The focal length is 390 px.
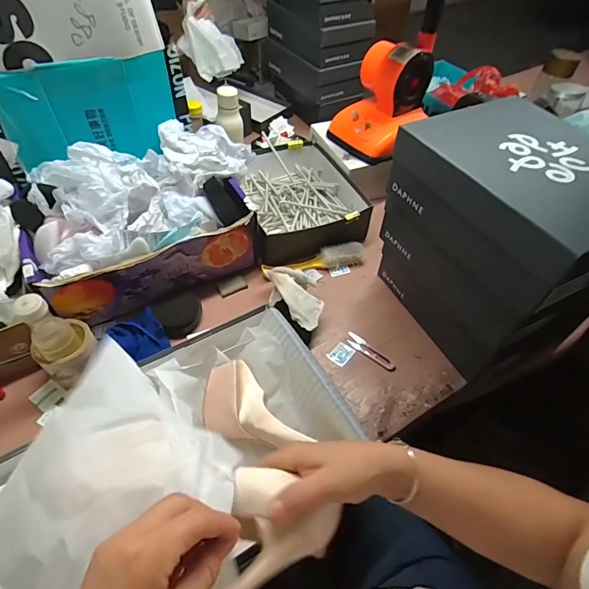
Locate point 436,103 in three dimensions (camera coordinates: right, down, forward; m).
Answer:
(0.384, -0.516, 1.053)

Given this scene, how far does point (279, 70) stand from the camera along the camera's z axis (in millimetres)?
1205

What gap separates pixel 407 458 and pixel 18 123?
0.830 metres

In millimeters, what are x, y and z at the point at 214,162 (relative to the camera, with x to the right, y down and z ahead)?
(-160, -264, 780)

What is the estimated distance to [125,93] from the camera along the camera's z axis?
2.409ft

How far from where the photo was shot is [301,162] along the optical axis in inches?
41.89

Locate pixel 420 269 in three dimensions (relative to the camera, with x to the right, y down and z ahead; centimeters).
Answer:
(21.3, -4.2, 65.7)

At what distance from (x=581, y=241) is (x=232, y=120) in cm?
82.0

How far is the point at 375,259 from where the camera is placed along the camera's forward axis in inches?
34.05

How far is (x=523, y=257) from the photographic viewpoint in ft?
1.483

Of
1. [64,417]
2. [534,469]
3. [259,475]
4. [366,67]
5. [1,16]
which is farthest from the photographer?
[534,469]

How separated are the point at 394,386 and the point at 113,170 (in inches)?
24.57

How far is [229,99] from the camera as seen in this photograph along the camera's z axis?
87.7 cm

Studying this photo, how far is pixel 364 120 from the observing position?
90.7 centimetres

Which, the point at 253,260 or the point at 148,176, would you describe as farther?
the point at 253,260

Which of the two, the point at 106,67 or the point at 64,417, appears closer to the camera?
the point at 64,417

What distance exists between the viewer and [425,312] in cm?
71.2

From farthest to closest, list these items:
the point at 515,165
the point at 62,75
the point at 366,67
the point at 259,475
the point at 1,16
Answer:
the point at 366,67 → the point at 62,75 → the point at 1,16 → the point at 515,165 → the point at 259,475

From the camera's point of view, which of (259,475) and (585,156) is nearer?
(259,475)

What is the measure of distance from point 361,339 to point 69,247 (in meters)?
0.540

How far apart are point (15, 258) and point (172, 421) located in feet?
1.551

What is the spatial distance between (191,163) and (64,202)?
0.241m

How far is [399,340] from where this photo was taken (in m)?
0.724
